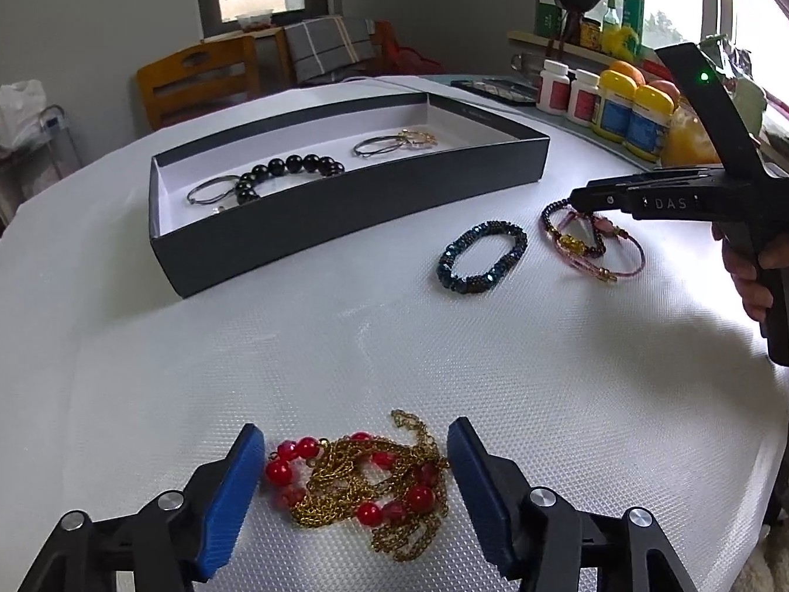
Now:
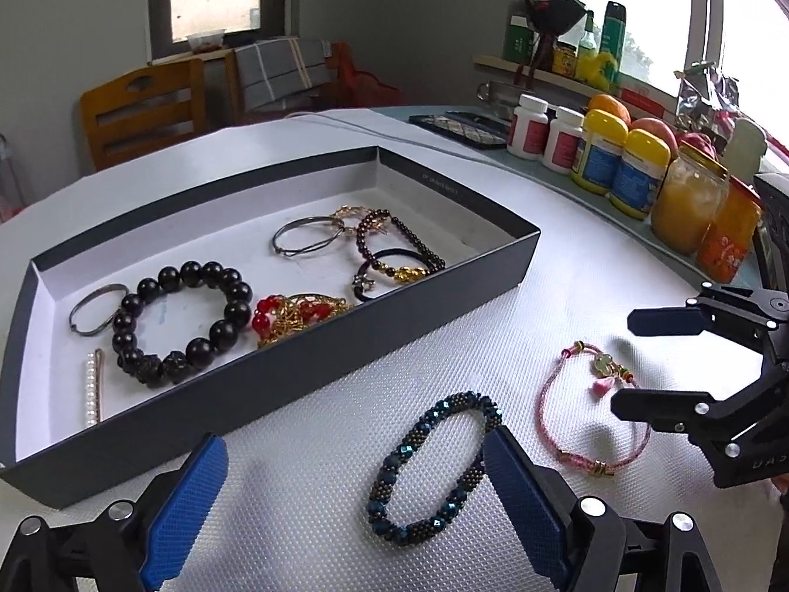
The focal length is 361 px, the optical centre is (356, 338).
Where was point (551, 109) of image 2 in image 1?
[571, 71]
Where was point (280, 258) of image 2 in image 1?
[360, 157]
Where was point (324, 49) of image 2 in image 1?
[368, 26]
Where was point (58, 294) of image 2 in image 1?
[171, 188]
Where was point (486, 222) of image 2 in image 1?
[511, 137]
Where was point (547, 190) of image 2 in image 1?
[568, 134]
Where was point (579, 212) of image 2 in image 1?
[595, 150]
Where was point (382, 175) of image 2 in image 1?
[431, 113]
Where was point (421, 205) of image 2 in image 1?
[463, 132]
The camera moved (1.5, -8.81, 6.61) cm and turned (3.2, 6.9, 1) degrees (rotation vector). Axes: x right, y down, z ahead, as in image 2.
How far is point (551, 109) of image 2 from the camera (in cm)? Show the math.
Same point in image 1: (571, 71)
Lens distortion: too large to triangulate
Estimated depth ~ 38.3 cm
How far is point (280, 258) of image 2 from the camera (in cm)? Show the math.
Same point in image 1: (360, 157)
Lens distortion: too large to triangulate
Estimated depth ~ 22.6 cm
